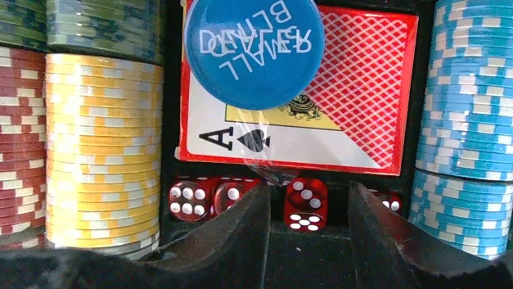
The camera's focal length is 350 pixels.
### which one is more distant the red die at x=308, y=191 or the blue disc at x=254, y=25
The red die

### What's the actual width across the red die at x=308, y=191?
Approx. 0.7 in

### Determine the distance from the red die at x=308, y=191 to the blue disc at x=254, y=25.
Approx. 2.7 in

